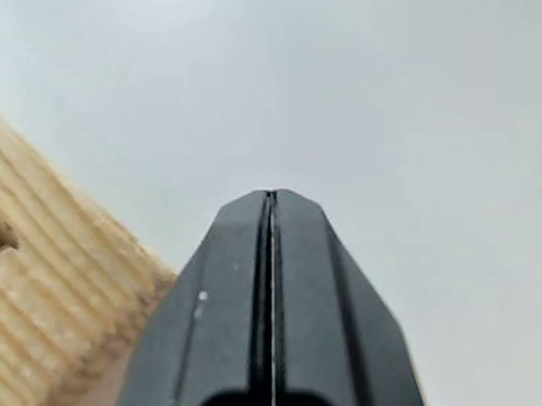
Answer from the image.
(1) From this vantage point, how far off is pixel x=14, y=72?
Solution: Roughly 14.4 cm.
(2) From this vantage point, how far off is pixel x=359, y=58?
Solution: Roughly 19.7 cm.
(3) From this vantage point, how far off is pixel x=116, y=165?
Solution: Roughly 13.8 cm.
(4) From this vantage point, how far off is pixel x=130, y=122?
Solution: Roughly 14.7 cm.
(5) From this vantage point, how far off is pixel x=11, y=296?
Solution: Roughly 9.9 cm.
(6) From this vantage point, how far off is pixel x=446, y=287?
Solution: Roughly 14.9 cm.
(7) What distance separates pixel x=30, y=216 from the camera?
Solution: Roughly 10.8 cm.
